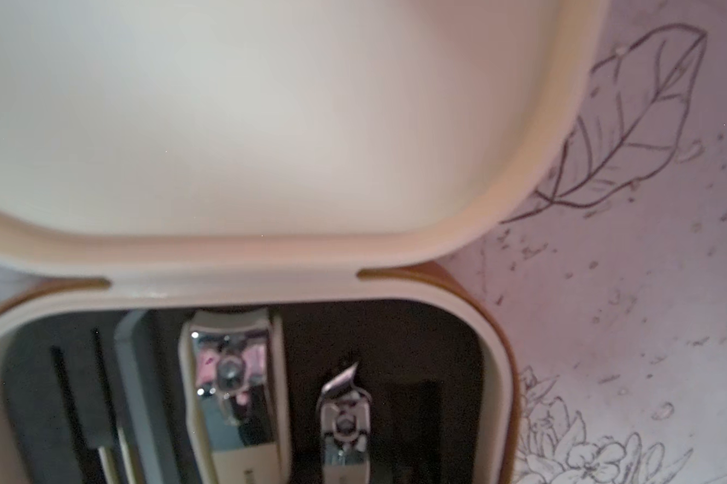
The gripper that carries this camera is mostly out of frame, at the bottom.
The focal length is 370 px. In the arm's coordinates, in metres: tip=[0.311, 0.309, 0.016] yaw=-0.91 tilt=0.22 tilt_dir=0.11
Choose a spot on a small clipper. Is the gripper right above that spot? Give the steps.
Small clipper: pixel (344, 437)
Where the gripper would land: (360, 467)
Gap right in the picture ≈ -0.004 m
Gap up in the picture ≈ 0.017 m
Picture right, in the arm's axes = (cos(yaw), sin(yaw)) = (cos(-0.91), sin(-0.91)) = (0.614, -0.790)
Picture up, in the arm's axes = (-sin(yaw), cos(yaw)) = (0.790, 0.614)
Move = gap right × picture right + gap up × picture up = -0.004 × (0.614, -0.790) + 0.017 × (0.790, 0.614) = (0.011, 0.014) m
Goal = tip + move = (0.311, 0.309) + (0.011, 0.014) = (0.322, 0.323) m
Distance to move = √(0.011² + 0.014²) = 0.018 m
Lined up (within 0.02 m)? 0.018 < 0.02, so yes
